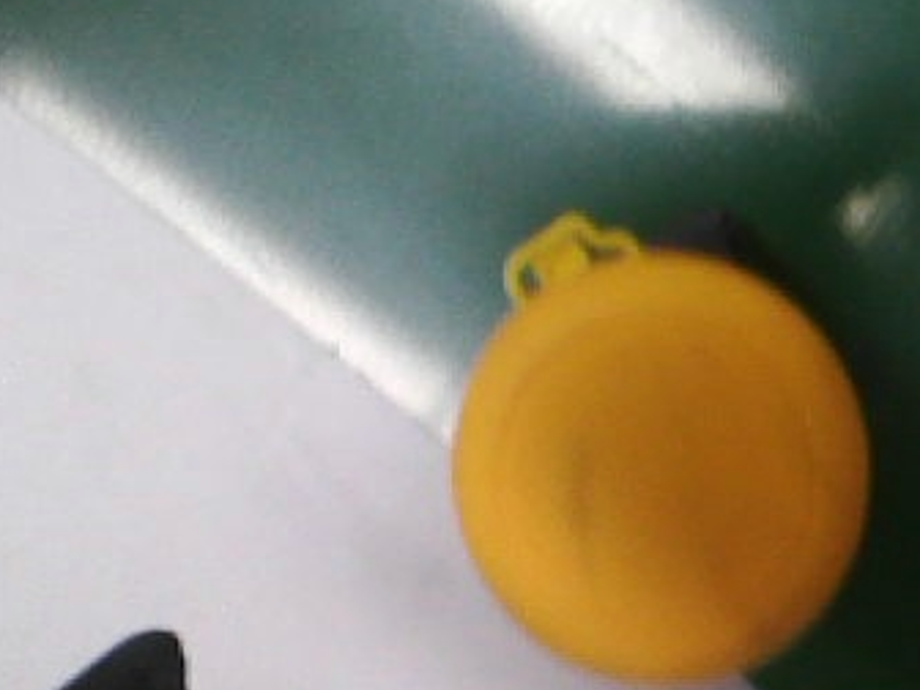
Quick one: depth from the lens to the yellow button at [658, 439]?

That's 113 millimetres.

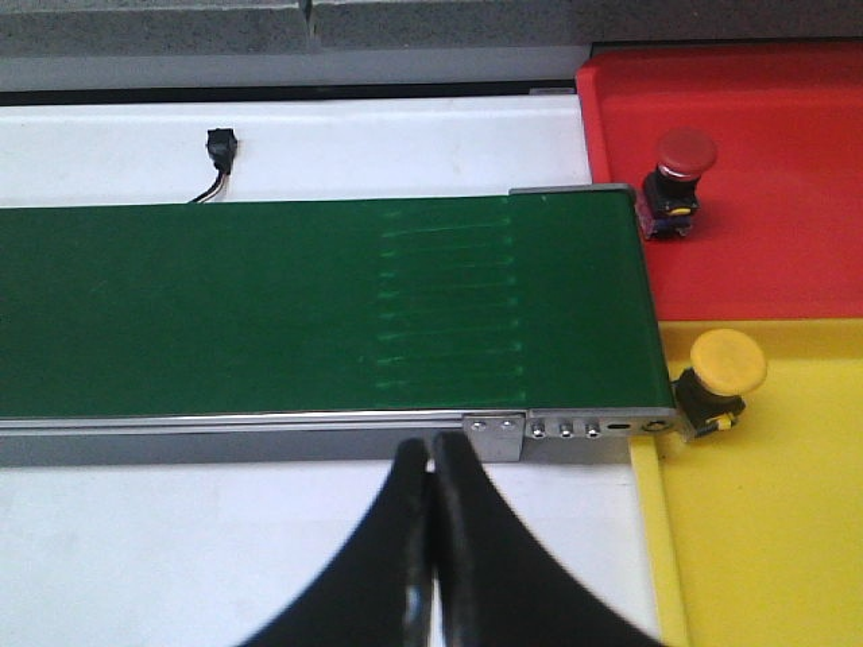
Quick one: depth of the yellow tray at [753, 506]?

That's 376 millimetres.

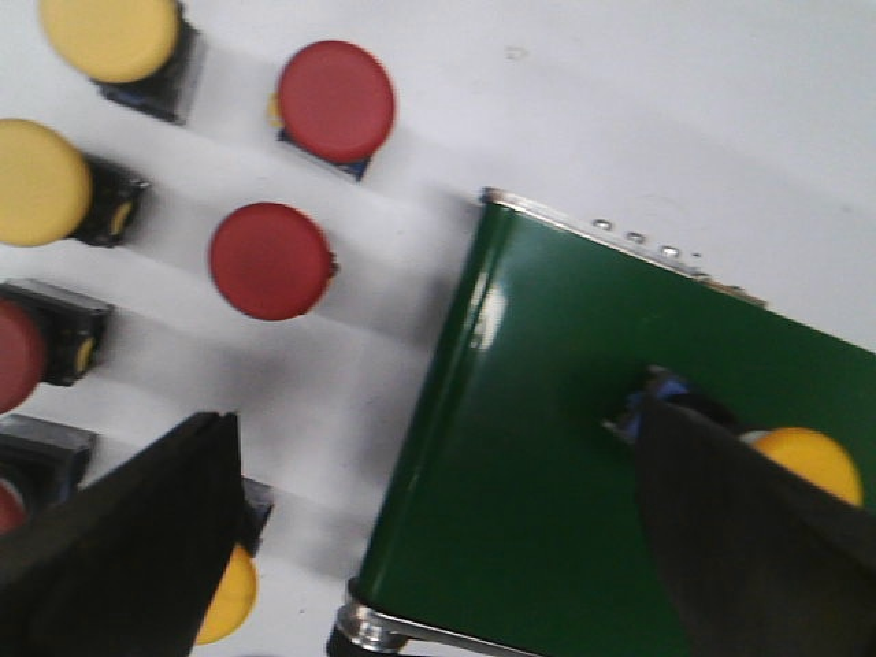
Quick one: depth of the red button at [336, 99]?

That's 216 millimetres.

